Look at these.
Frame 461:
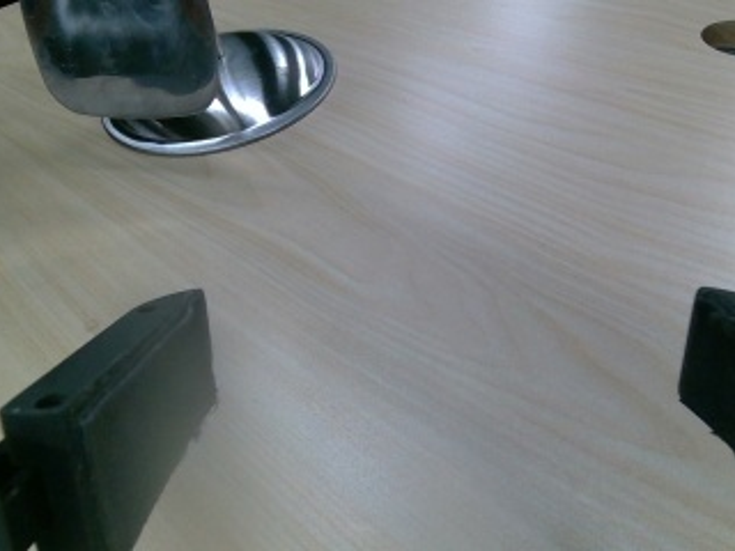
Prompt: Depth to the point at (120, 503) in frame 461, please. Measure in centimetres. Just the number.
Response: 6.9

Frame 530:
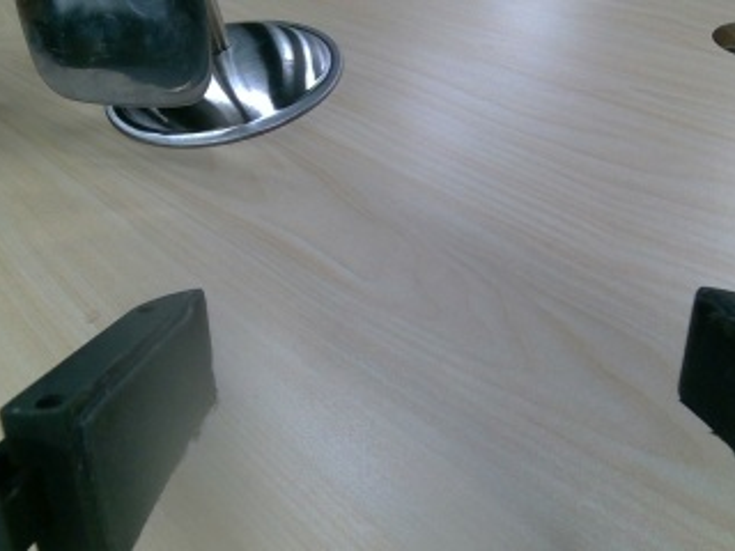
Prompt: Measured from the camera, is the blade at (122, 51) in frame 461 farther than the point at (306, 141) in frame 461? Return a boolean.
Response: False

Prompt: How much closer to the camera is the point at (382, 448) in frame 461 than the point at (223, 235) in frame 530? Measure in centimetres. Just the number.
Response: 6.8

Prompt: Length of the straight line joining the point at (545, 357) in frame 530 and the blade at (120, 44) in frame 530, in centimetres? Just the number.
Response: 22.2

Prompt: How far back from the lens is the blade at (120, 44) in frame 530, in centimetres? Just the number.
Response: 22.6

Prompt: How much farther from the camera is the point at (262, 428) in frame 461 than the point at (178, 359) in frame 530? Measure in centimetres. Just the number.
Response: 8.6

